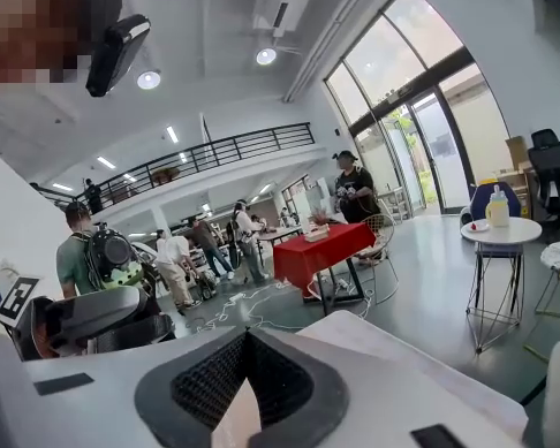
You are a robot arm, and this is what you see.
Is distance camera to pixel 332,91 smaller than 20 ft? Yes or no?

Yes

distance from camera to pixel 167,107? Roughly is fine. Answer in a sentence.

By my estimate, pixel 167,107 is 13 ft from the camera.

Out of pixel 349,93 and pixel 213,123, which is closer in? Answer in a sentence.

Of the two, pixel 349,93 and pixel 213,123, the one nearest the camera is pixel 349,93.

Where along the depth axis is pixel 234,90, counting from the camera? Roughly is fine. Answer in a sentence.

The estimated depth of pixel 234,90 from the camera is 15 ft.

